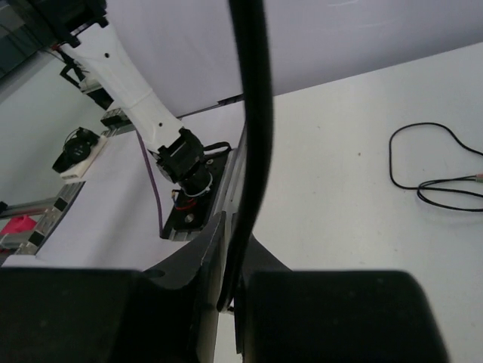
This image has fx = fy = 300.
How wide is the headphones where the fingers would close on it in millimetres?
68

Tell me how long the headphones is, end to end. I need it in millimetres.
156

